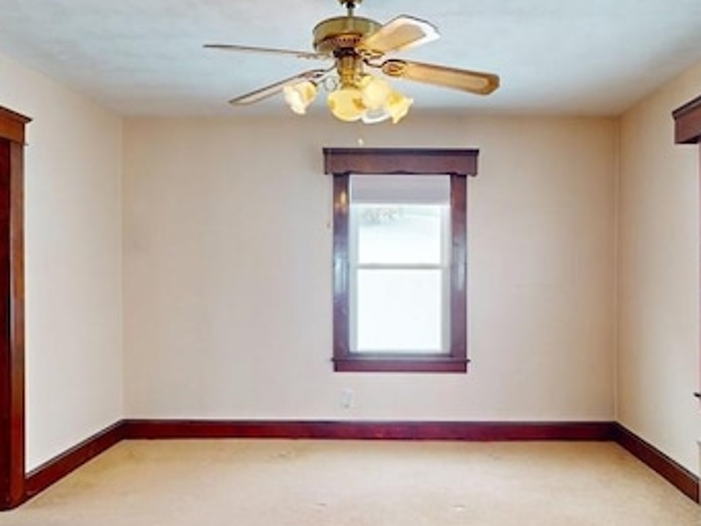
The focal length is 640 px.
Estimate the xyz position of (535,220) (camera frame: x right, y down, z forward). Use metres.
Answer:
(1.47, -0.33, 4.99)

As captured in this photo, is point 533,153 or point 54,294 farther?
point 533,153

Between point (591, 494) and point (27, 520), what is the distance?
3179 mm

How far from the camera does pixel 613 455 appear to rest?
4.52m

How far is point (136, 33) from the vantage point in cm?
327

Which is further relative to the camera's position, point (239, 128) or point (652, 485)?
point (239, 128)

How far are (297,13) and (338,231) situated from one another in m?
2.29

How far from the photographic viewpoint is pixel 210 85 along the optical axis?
4171mm

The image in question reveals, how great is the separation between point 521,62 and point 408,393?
2.63 m

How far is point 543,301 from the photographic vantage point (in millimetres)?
4969

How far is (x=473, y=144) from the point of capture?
501 cm

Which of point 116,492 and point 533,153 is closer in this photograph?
point 116,492

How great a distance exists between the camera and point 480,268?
16.4 feet

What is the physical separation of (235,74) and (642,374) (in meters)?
3.40

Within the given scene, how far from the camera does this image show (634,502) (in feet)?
11.9

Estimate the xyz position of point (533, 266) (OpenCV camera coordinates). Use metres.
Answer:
(1.45, 0.03, 4.98)

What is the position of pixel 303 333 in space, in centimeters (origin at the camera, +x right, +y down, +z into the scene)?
(-37, 56, 509)

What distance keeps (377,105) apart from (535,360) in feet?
10.1

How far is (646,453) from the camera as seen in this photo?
4.25 m

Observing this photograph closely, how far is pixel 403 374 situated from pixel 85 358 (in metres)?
2.32

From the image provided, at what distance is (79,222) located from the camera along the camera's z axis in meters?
4.51
